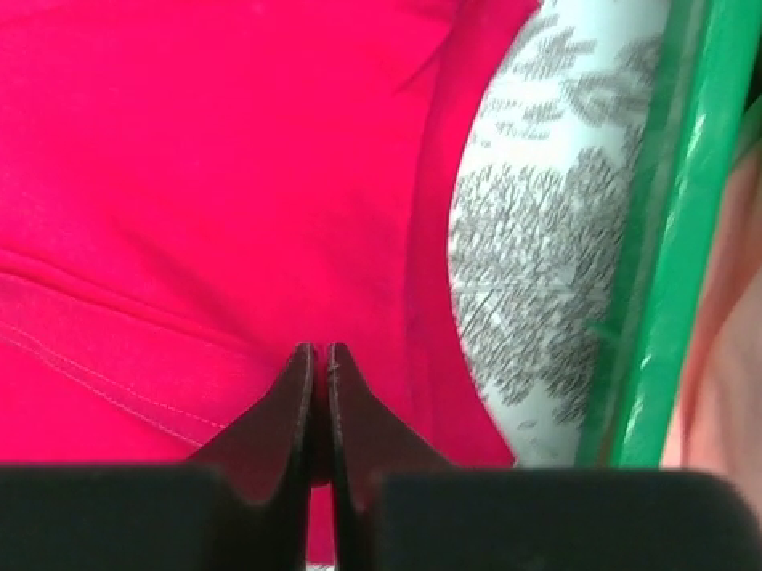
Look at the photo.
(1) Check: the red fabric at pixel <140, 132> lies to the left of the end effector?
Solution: yep
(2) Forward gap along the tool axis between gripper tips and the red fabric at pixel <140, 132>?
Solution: about 8.7 centimeters
